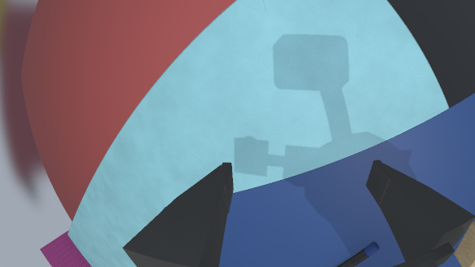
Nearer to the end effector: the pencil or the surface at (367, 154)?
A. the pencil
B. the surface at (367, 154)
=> B
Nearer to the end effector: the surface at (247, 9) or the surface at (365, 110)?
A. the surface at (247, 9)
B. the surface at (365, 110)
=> B
